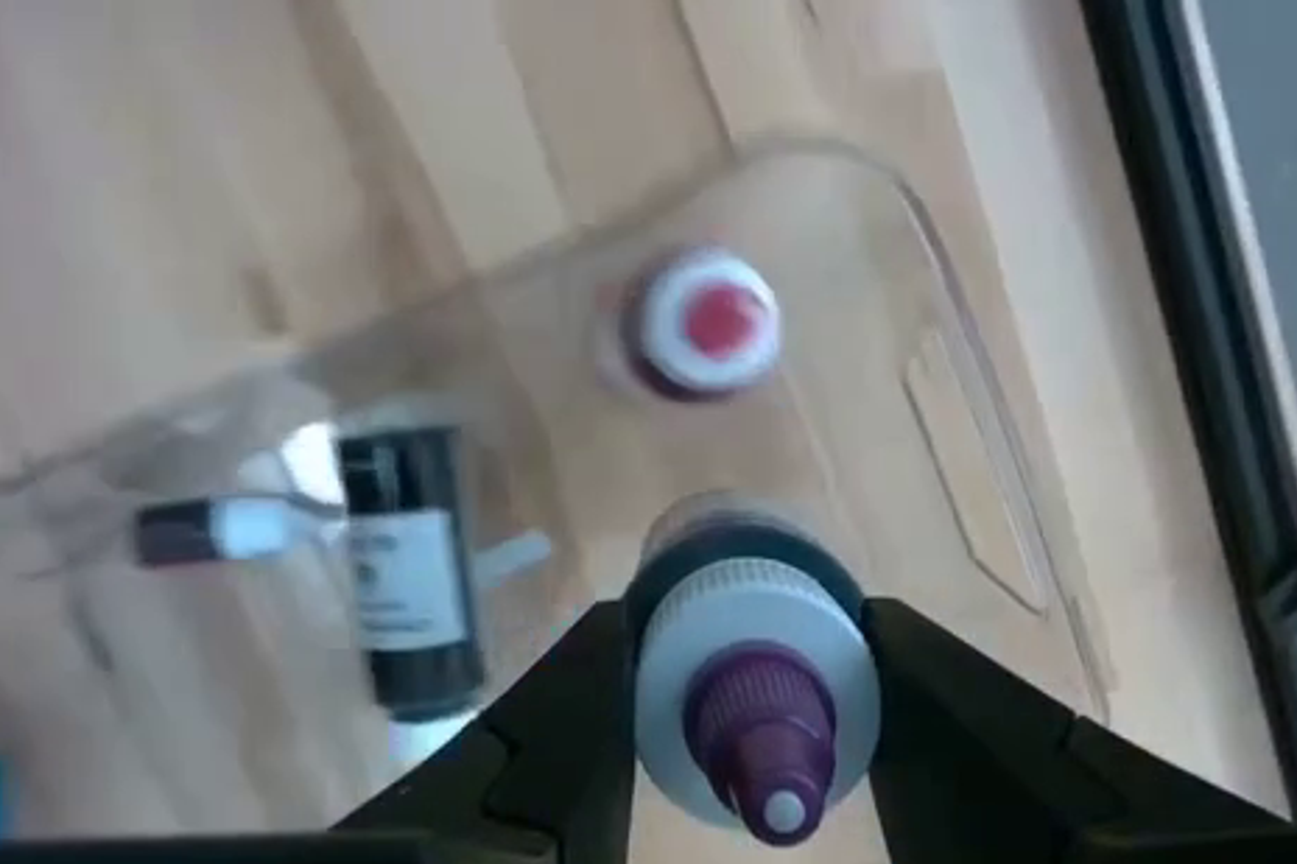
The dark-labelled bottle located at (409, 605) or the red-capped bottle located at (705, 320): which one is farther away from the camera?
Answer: dark-labelled bottle
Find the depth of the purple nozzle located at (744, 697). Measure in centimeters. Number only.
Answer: 9
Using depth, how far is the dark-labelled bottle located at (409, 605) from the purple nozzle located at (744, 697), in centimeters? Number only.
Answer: 18
